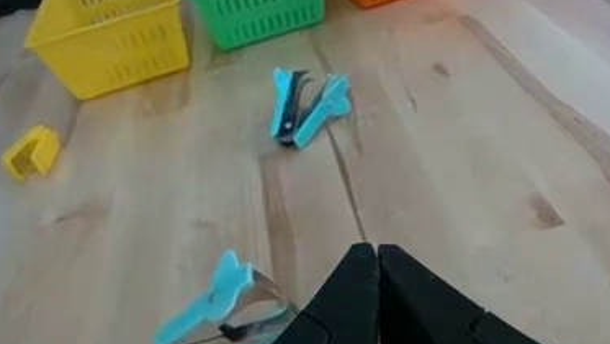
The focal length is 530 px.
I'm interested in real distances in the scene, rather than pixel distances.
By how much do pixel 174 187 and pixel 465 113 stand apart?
0.171 meters

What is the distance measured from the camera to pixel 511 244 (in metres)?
0.224

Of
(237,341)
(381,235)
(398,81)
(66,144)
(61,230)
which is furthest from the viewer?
(66,144)

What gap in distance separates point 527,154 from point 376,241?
93 millimetres

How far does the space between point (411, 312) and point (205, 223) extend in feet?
0.695

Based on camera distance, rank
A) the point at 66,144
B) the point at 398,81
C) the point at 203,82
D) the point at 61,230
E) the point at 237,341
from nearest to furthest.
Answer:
the point at 237,341 → the point at 61,230 → the point at 398,81 → the point at 66,144 → the point at 203,82

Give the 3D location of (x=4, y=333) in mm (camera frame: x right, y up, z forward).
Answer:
(-137, -74, 249)

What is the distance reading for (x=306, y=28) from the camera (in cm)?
43.4

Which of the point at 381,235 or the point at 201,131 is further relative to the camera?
the point at 201,131

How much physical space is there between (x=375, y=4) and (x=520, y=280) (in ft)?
0.955

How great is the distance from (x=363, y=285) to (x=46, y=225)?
0.889 ft

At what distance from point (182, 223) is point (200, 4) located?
19.1cm

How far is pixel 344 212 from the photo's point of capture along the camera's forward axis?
10.32 inches

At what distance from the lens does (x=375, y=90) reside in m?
0.340

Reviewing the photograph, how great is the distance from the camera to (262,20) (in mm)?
420

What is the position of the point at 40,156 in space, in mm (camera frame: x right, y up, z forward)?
(-168, 10, 349)

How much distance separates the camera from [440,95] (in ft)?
1.054

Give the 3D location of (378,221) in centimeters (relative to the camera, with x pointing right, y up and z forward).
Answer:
(3.5, -2.4, 25.1)

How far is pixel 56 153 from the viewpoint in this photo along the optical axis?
1.189 feet

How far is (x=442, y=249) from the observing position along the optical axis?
0.757ft

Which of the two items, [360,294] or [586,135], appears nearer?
[360,294]

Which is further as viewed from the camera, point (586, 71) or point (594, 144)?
point (586, 71)

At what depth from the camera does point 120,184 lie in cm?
32.1
